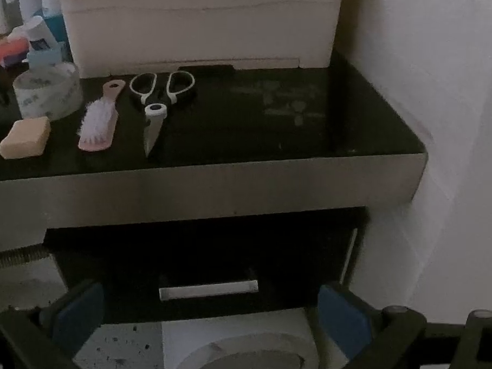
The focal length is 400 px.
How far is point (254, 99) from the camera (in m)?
0.482
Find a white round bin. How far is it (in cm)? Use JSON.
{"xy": [246, 363], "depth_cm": 73.0}
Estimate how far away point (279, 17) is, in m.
0.502
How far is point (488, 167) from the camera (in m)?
0.300
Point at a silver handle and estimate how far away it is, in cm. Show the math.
Location: (208, 290)
Edges: (159, 294), (258, 285)
Size in pixels = sqrt((258 - 159)^2 + (294 - 285)^2) = 99 px
Actual size: about 14.5 cm
Distance from the camera = focal length * actual size / size in pixels = 400 * 14.5 / 99 = 58.6 cm
